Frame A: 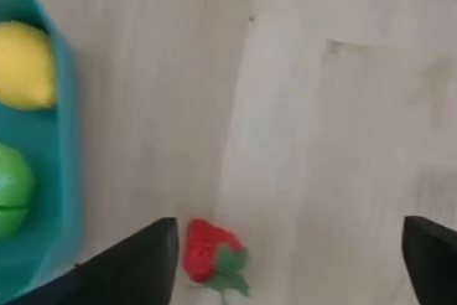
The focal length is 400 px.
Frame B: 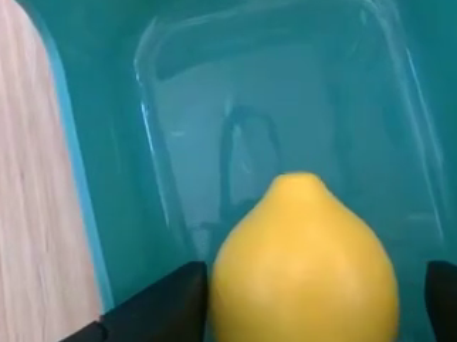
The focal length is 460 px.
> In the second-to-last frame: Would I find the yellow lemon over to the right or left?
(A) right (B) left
B
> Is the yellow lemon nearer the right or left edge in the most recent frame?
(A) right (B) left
A
